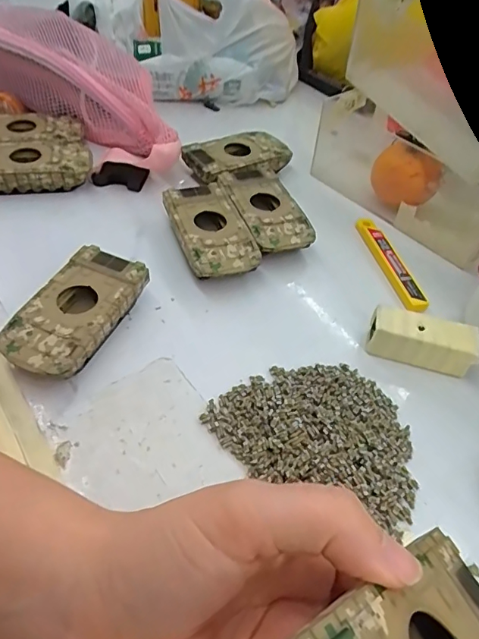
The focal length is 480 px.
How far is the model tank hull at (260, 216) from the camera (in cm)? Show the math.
Edges: (241, 170), (293, 250)
True size ≈ 7.8 cm
Size in pixels = √((293 - 241)² + (250 - 170)²) = 95 px
Distance from the camera = focal length × true size / size in pixels = 480 × 7.8 / 95 = 39.4 cm
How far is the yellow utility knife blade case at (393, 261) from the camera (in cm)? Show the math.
Edges: (360, 218), (422, 312)
True size ≈ 8.8 cm
Size in pixels = √((422 - 360)² + (312 - 218)²) = 113 px
Distance from the camera = focal length × true size / size in pixels = 480 × 8.8 / 113 = 37.4 cm
